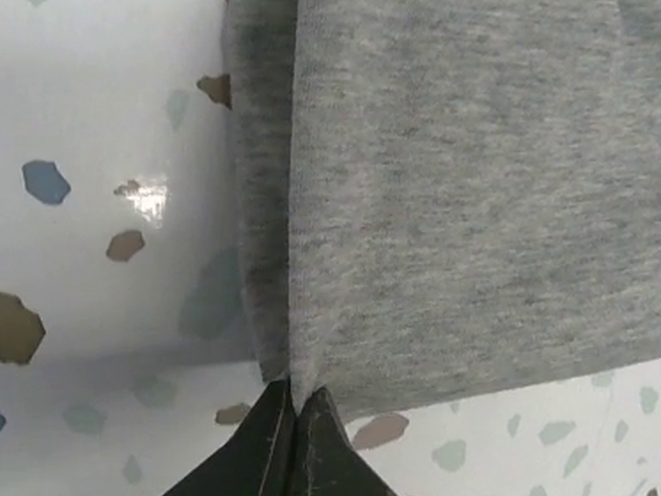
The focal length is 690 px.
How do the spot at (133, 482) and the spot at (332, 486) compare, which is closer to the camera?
the spot at (332, 486)

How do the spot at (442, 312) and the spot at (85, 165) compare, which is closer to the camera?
the spot at (85, 165)

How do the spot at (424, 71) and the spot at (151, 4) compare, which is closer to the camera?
the spot at (151, 4)

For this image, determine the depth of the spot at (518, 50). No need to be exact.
approx. 17cm

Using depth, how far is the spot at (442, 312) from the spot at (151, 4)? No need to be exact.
approx. 9cm

